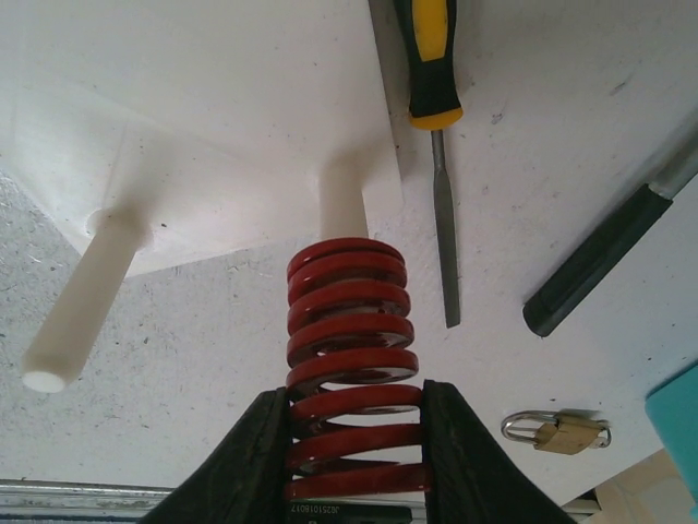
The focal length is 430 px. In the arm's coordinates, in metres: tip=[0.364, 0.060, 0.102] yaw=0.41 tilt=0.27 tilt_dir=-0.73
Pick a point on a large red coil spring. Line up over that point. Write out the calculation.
Large red coil spring: pixel (350, 330)
Going straight down, the gripper lands at: (326, 214)
Offset right in the picture ≈ 0.001 m
Offset up in the picture ≈ 0.018 m (measured parallel to the ground, though from here the point appears below the landing spot)
Picture right, in the arm's axes = (cos(yaw), sin(yaw)) = (cos(0.41), sin(0.41)) = (0.917, 0.399)
Picture up, in the arm's axes = (-sin(yaw), cos(yaw)) = (-0.399, 0.917)
Move = offset right * picture right + offset up * picture up = 0.001 * (0.917, 0.399) + 0.018 * (-0.399, 0.917) = (-0.006, 0.017) m
Target = tip + move = (0.364, 0.060) + (-0.006, 0.017) = (0.358, 0.077) m
Length of the move = sqrt((-0.006)^2 + 0.017^2) = 0.018 m
Lined up already (within 0.02 m)? 0.018 < 0.02, so yes
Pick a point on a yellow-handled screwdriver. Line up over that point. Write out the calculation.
Yellow-handled screwdriver: pixel (428, 21)
Going straight down, the gripper lands at: (326, 214)
Offset right in the picture ≈ 0.029 m
Offset up in the picture ≈ 0.062 m
Picture right, in the arm's axes = (cos(yaw), sin(yaw)) = (cos(0.41), sin(0.41)) = (0.917, 0.399)
Picture up, in the arm's axes = (-sin(yaw), cos(yaw)) = (-0.399, 0.917)
Move = offset right * picture right + offset up * picture up = 0.029 * (0.917, 0.399) + 0.062 * (-0.399, 0.917) = (0.002, 0.068) m
Target = tip + move = (0.364, 0.060) + (0.002, 0.068) = (0.366, 0.128) m
Length of the move = sqrt(0.002^2 + 0.068^2) = 0.068 m
Lined up already (within 0.02 m)? 0.068 >= 0.02, so no
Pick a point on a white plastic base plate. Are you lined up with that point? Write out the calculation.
White plastic base plate: pixel (202, 115)
Going straight down, the gripper lands at: (326, 214)
Offset right in the picture ≈ -0.036 m
Offset up in the picture ≈ 0.038 m
Picture right, in the arm's axes = (cos(yaw), sin(yaw)) = (cos(0.41), sin(0.41)) = (0.917, 0.399)
Picture up, in the arm's axes = (-sin(yaw), cos(yaw)) = (-0.399, 0.917)
Move = offset right * picture right + offset up * picture up = -0.036 * (0.917, 0.399) + 0.038 * (-0.399, 0.917) = (-0.048, 0.020) m
Target = tip + move = (0.364, 0.060) + (-0.048, 0.020) = (0.316, 0.080) m
Length of the move = sqrt((-0.048)^2 + 0.020^2) = 0.052 m
Lined up (within 0.02 m)? 0.052 >= 0.02, so no
